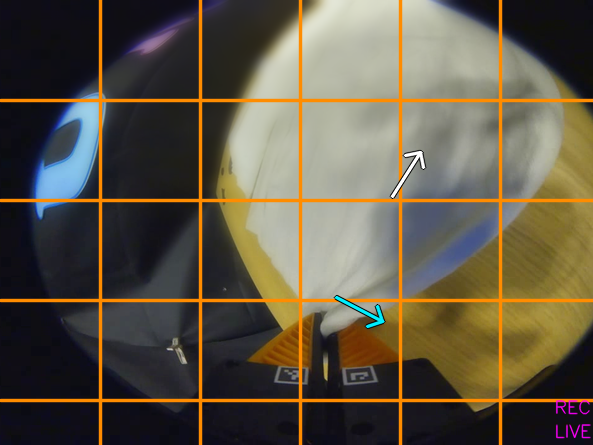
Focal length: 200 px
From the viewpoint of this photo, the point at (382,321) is 0.12m away.
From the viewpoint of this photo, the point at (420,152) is 0.09m away.
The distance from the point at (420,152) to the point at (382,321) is 0.13m.
